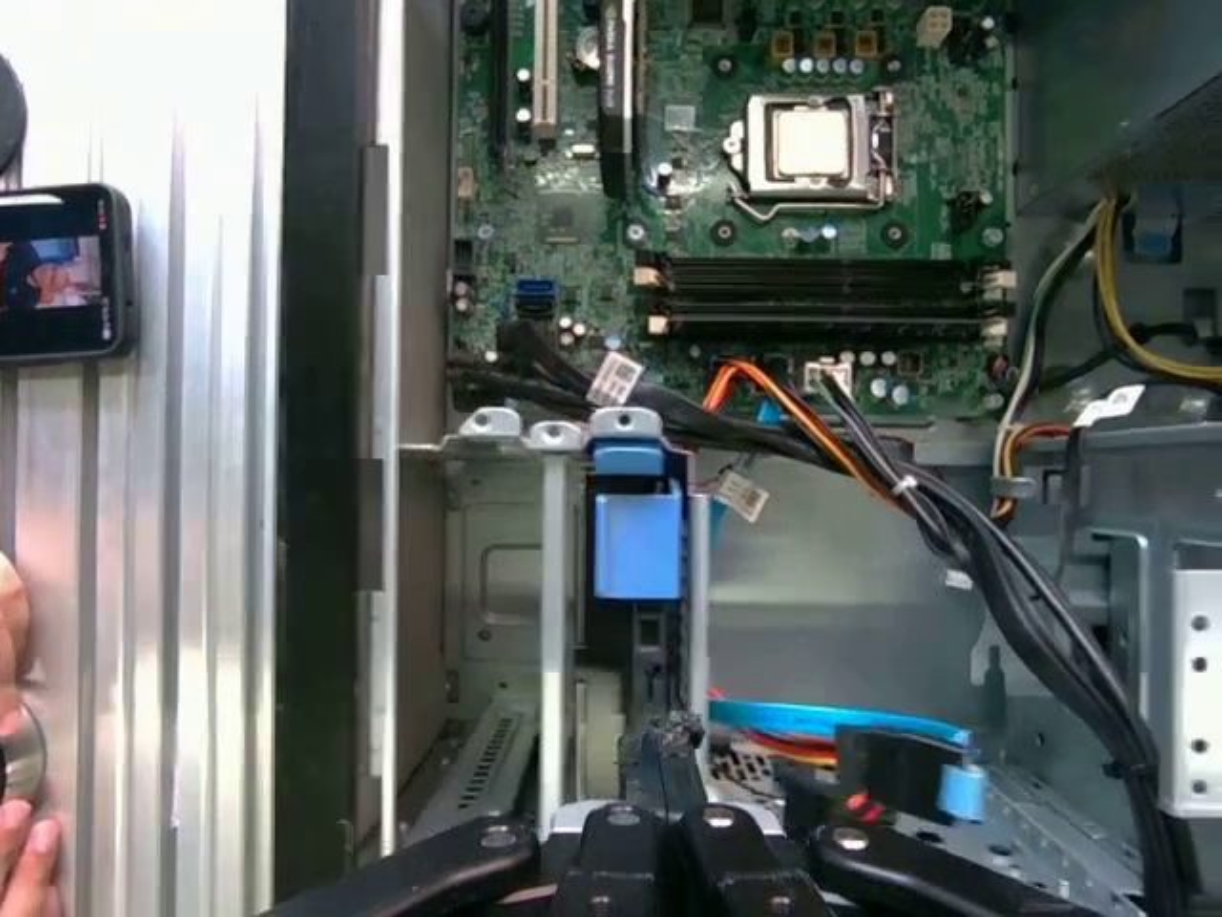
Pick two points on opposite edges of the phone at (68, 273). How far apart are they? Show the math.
Actual size ~ 8.1 cm
Edges: (68, 184), (68, 360)
Size in pixels = 360 - 184 = 176 px
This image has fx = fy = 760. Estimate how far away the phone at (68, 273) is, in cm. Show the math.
Depth = focal length * actual size / size in pixels = 760 * 8.1 / 176 = 35.0 cm
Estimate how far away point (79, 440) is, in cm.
35.2
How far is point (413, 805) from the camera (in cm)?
24.2
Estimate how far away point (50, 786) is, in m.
0.353
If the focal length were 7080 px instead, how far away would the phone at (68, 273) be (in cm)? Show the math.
Depth = focal length * actual size / size in pixels = 7080 * 8.1 / 176 = 325.8 cm
